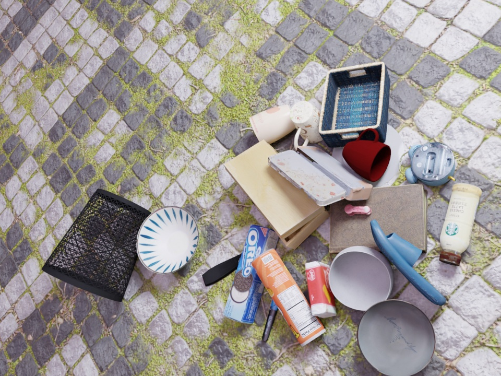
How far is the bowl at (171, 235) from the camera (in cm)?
125.0
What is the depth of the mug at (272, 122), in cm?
123.2
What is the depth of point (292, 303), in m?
1.019
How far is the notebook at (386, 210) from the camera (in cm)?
104.8
